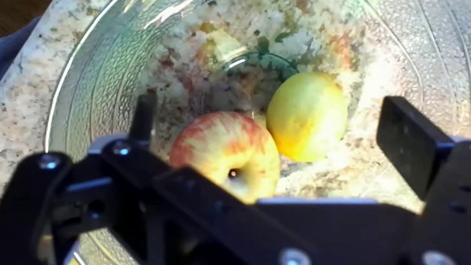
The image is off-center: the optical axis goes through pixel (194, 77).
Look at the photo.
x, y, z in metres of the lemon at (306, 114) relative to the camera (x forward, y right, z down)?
0.293, 0.081, 0.026
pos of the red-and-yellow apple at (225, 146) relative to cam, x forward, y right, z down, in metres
0.275, 0.021, 0.047
